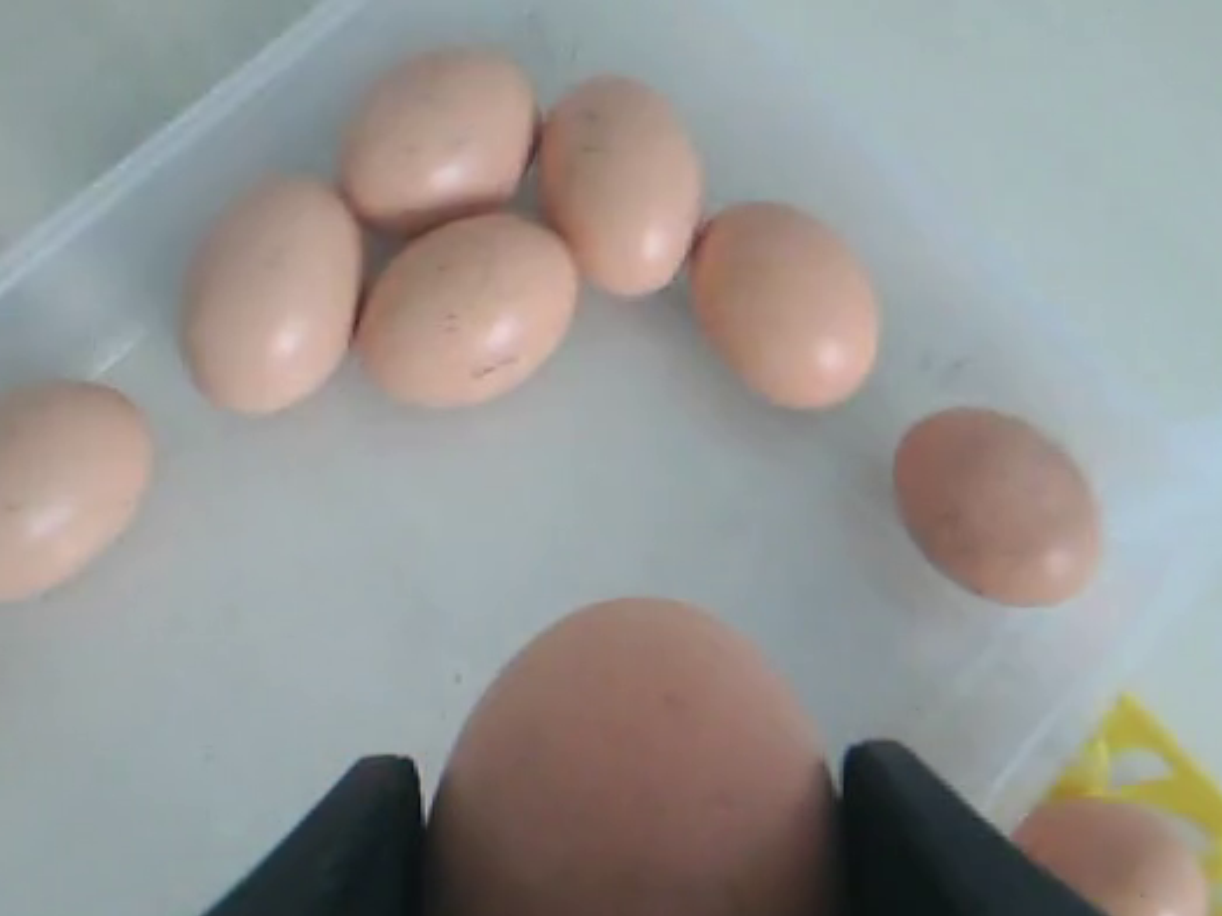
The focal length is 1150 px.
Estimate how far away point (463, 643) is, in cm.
30.2
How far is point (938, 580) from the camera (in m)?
0.325
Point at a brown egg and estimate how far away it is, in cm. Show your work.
Position in the image: (781, 290)
Edges: (707, 224), (864, 381)
Span in the image = sqrt((864 - 707)**2 + (381 - 224)**2) = 222 px
Real span ~ 5.7 cm
Distance = focal length * real span / span in the image = 1150 * 5.7 / 222 = 29.5 cm
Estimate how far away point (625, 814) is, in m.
0.099
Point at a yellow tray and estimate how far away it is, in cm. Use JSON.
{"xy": [1127, 760], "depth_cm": 28.7}
